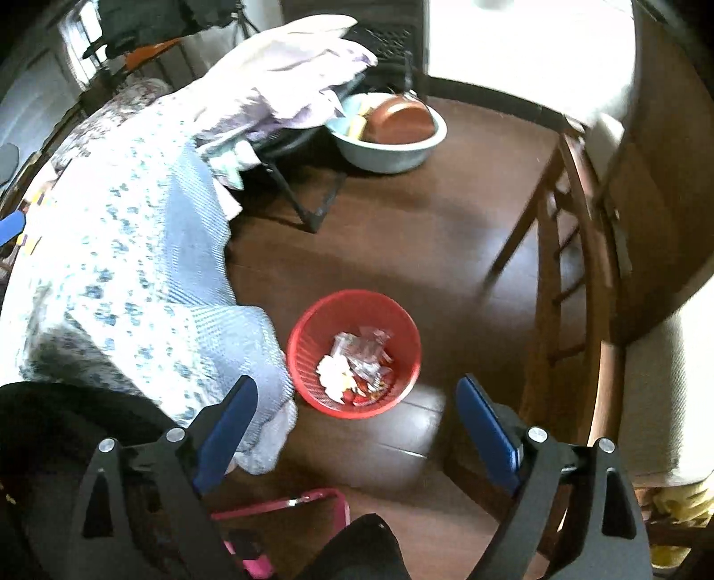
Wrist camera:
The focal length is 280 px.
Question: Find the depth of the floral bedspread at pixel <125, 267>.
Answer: 21.3 centimeters

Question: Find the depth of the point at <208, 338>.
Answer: 29.3 centimeters

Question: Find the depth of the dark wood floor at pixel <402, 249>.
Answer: 70.5 centimeters

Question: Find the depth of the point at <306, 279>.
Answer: 69.4 centimeters

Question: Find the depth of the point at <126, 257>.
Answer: 22.1 centimeters

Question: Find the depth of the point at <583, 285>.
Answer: 23.7 centimeters

